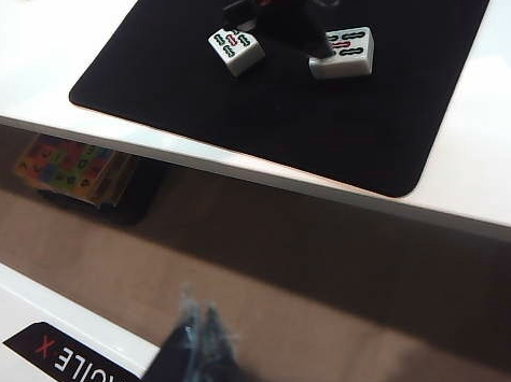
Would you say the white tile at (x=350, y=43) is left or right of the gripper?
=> Right.
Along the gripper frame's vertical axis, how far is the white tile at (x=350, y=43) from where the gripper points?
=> 55 mm down.
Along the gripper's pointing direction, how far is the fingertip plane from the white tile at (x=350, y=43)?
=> 278 mm.
